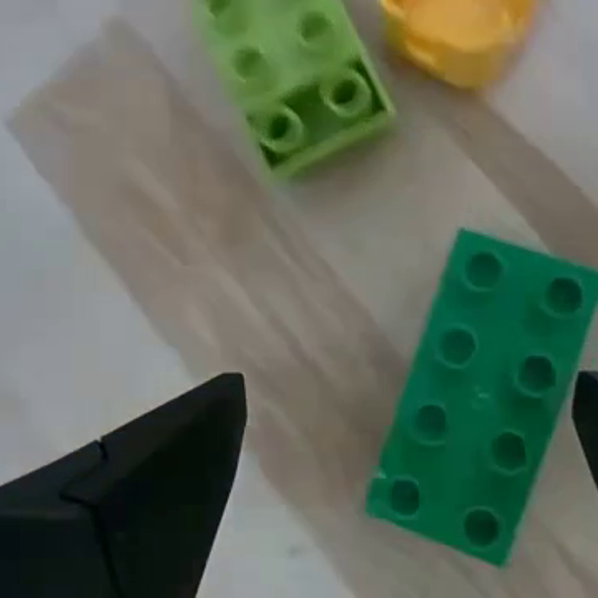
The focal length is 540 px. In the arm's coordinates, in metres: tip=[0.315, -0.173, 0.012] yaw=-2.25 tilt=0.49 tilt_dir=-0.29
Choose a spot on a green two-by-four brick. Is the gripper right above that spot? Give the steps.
Green two-by-four brick: at (495, 362)
Going straight down, the gripper lands at: (419, 397)
Gap right in the picture ≈ 0.016 m
Gap up in the picture ≈ 0.006 m
Picture right, in the arm's axes = (cos(yaw), sin(yaw)) = (cos(-2.25), sin(-2.25)) = (-0.628, -0.778)
Picture up, in the arm's axes = (-sin(yaw), cos(yaw)) = (0.778, -0.628)
Move = gap right · picture right + gap up · picture up = 0.016 · (-0.628, -0.778) + 0.006 · (0.778, -0.628) = (-0.005, -0.016) m
Goal = tip + move = (0.315, -0.173) + (-0.005, -0.016) = (0.310, -0.189) m
Distance to move = √((-0.005)² + (-0.016)²) = 0.017 m
Lined up (within 0.02 m)? 0.017 < 0.02, so yes
